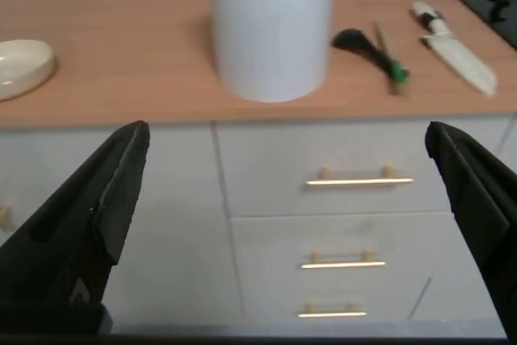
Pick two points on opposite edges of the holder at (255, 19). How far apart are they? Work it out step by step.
Physical size ≈ 13.1 cm
Edges: (212, 19), (330, 19)
Size in pixels = 330 − 212 = 118 px
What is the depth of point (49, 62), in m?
0.492
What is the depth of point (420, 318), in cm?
87.0
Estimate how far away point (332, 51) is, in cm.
52.2
